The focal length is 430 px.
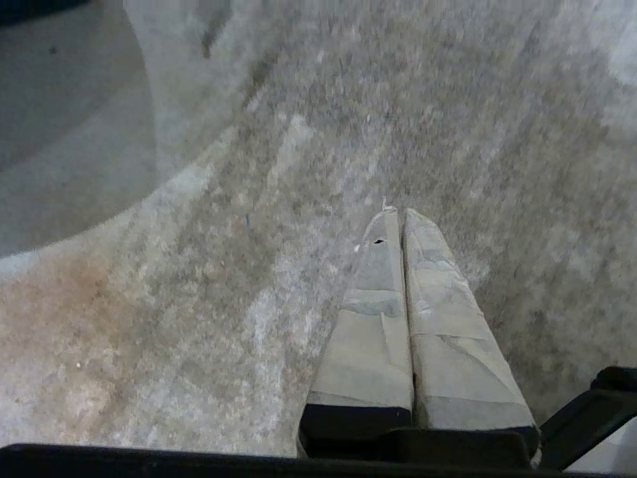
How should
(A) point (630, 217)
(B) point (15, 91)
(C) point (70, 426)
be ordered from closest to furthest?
(A) point (630, 217) < (C) point (70, 426) < (B) point (15, 91)

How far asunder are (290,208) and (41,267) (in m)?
0.36

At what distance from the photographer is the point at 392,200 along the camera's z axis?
59.1 centimetres

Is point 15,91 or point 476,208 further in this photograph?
point 15,91

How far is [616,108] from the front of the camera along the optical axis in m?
0.58

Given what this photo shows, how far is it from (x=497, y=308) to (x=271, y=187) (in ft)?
1.17

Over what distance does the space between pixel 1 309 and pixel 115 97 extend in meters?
0.34

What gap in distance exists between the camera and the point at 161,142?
63.6 cm

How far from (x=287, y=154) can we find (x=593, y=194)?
435mm

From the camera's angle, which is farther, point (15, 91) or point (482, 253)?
point (15, 91)

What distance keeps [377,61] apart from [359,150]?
0.444 feet

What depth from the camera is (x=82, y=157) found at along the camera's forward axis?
646 mm

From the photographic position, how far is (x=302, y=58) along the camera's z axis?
630mm

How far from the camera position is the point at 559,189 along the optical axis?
1.878ft

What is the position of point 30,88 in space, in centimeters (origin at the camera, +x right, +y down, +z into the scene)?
(-41.8, -21.9, 66.6)

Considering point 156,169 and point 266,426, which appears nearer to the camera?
point 266,426

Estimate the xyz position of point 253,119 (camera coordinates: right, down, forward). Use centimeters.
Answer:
(-9.2, -17.0, 62.6)

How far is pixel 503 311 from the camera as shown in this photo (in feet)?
1.85

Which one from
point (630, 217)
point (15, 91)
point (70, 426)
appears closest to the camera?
point (630, 217)

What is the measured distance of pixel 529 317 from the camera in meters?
0.56

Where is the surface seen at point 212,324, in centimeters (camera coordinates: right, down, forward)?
(-14.3, 11.8, 60.1)

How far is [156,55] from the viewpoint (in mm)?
652

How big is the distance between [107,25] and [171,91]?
0.14 m
